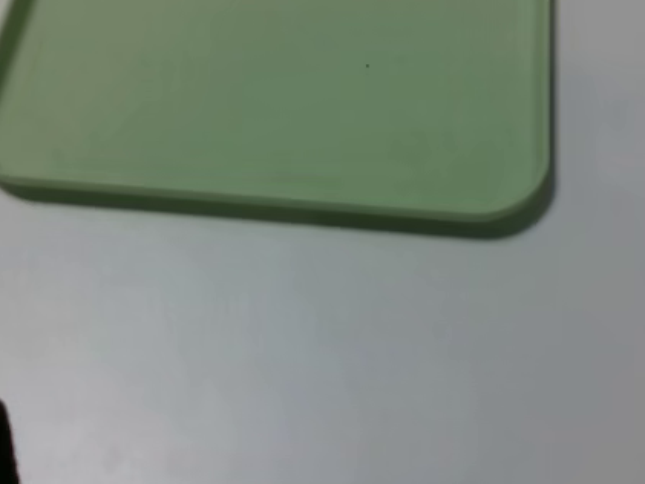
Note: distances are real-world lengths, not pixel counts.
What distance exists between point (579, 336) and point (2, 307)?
23.3 centimetres

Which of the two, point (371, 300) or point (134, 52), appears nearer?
point (371, 300)

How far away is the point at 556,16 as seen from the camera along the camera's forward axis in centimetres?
44.6

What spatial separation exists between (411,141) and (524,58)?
7.1 centimetres

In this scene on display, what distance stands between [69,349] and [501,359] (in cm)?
17.1

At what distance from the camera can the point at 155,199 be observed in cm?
40.7

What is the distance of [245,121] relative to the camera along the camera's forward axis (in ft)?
1.389

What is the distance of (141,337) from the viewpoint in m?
0.376

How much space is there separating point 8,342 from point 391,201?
16.6 cm

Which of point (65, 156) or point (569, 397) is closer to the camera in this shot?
point (569, 397)

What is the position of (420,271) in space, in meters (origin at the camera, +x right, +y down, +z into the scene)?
(0.040, 0.012, 0.383)

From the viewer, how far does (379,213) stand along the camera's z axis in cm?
39.2

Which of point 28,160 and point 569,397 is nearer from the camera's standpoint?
point 569,397

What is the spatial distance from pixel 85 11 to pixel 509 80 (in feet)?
0.690

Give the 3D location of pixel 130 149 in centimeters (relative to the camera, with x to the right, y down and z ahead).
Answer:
(-8.6, -4.2, 42.0)

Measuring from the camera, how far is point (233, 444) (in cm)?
35.2

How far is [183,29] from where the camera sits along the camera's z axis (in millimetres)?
453

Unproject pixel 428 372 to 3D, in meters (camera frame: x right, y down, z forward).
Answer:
(0.041, 0.051, 0.362)

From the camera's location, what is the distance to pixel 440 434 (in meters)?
0.350

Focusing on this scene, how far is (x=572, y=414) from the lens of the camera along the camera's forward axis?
35.1cm

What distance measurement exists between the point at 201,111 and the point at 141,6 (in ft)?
0.242
